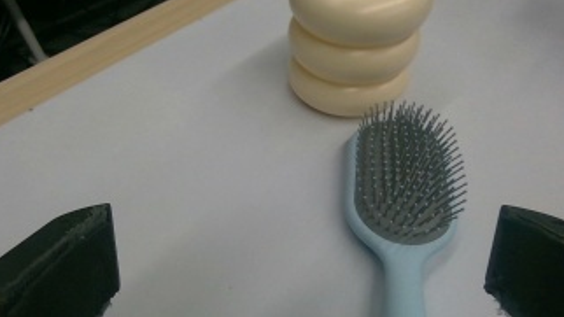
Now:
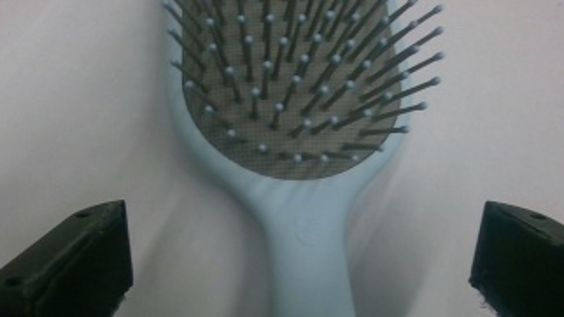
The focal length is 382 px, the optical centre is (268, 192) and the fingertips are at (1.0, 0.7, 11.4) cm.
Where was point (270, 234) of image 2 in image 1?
[386, 266]
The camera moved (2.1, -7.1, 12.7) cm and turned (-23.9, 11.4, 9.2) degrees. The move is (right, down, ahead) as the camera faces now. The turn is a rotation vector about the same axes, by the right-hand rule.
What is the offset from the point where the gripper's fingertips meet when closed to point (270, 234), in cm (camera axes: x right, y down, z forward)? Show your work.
Match in image 1: (386, 266)
Lens distortion: small
Corrected for the turn = (386, 266) rotated by (23.9, -11.4, -9.2) degrees = (304, 91)
Parallax in y = 91 − 234 = -143 px
Pixels from centre = 91 − 192 = -101 px
Depth = (focal length × move down − pixels from centre × move ahead) / parallax = (382 × (-7.1) − (-101) × 12.7) / (-143) = (-2712.2 − (-1282.7)) / (-143) = -1429.5 / (-143) = 10.0 cm
Right of the camera = (x − centre x) × depth / focal length = (270 − 268) × 10.0 / 382 = 0.1 cm
Down from the camera = (y − centre y) × depth / focal length = (234 − 192) × 10.0 / 382 = 1.1 cm
Offset = (right, down, depth) − fingertips = (0.1, 1.1, 10.0) − (1.0, 0.7, 11.4) = (-0.9, 0.4, -1.4) cm
Between the fingers? yes
